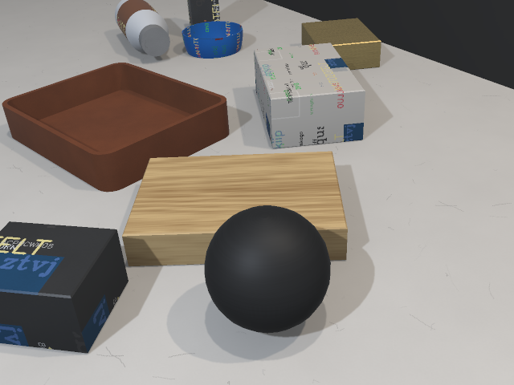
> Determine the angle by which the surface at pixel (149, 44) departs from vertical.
0°.
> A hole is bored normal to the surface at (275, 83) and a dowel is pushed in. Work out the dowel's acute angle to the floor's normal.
0°.
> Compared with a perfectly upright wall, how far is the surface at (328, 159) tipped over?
89°.
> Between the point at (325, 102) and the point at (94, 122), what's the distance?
7.7 inches.
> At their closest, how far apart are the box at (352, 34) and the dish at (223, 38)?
2.5 inches.
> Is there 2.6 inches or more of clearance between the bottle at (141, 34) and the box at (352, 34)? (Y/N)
Y.
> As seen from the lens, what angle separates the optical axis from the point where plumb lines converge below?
58°.
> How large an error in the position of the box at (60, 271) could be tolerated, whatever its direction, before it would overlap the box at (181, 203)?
0.5 inches.
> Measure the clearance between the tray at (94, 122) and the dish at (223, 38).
4.0 inches.
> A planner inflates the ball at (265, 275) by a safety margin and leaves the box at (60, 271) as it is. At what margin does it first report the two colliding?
2.0 inches.
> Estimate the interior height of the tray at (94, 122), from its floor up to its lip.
1.0 inches.
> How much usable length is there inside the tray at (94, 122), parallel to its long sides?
5.5 inches.
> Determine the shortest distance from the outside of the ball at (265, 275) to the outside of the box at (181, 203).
0.4 inches.
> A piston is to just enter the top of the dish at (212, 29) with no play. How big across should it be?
2.5 inches.
